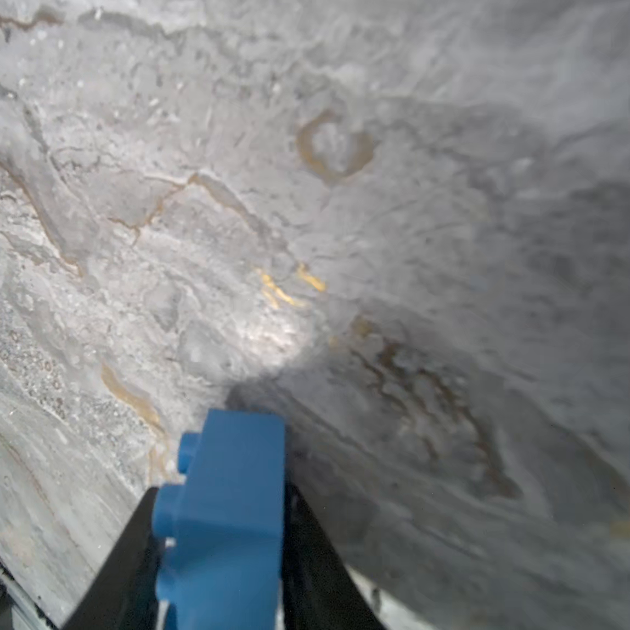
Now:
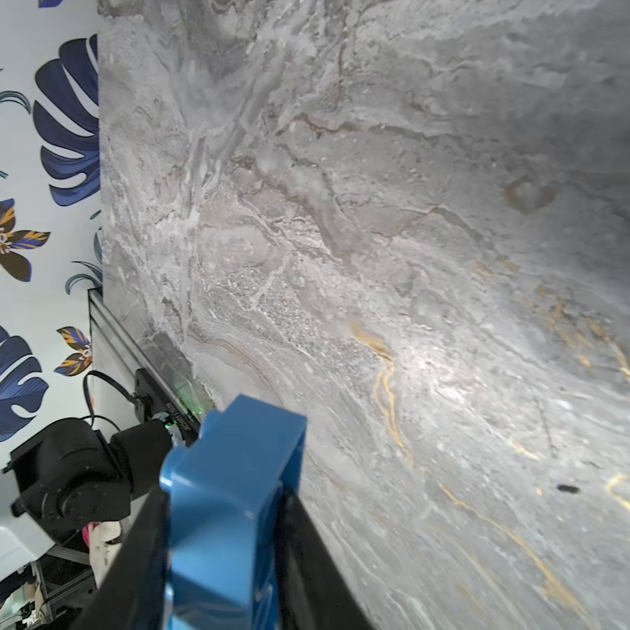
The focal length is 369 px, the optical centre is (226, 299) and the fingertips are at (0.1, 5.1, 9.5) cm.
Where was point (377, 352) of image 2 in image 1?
[143, 417]
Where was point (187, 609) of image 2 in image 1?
out of view
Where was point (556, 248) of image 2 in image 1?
[380, 250]
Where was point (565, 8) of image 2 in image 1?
out of view
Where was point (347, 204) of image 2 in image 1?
[68, 168]
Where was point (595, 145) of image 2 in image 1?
[440, 42]
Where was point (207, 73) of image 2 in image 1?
out of view
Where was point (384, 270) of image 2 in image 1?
[136, 286]
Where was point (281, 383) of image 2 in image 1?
[32, 457]
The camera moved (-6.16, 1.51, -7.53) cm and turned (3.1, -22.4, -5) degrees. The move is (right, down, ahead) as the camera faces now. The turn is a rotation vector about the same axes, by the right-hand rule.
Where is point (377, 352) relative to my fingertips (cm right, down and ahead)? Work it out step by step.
Same point in image 1: (143, 417)
Lens distortion: small
With the camera's turn undone = (143, 417) rotated by (-3.1, 22.4, 5) degrees = (278, 436)
Shift in x = 278 − 377 = -99 px
Pixels from centre = 278 − 226 = 52 px
Depth = (focal length × move right − pixels from centre × move ahead) ÷ shift = (369 × (-6.16) − 52 × (-7.53)) ÷ (-99) = (-2273.04 − (-391.56)) ÷ (-99) = -1881.48 ÷ (-99) = 19.0 cm
Right of the camera = (x − centre x) × depth ÷ focal length = (377 − 226) × 19.0 ÷ 369 = 7.8 cm
Down from the camera = (y − centre y) × depth ÷ focal length = (352 − 299) × 19.0 ÷ 369 = 2.7 cm
Offset = (right, down, depth) − fingertips = (7.8, 2.7, 19.0) − (0.1, 5.1, 9.5) = (7.7, -2.4, 9.5) cm
Between the fingers? no
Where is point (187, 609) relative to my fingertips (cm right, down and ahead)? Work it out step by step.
Same point in image 1: out of view, so can't triangulate
Estimated depth ≈ 8.0 cm
Right of the camera ≈ -0.8 cm
Down from the camera ≈ 6.3 cm
Offset = (right, down, depth) − fingertips = (-0.8, 6.3, 8.0) − (0.1, 5.1, 9.5) = (-0.9, 1.2, -1.5) cm
Between the fingers? yes
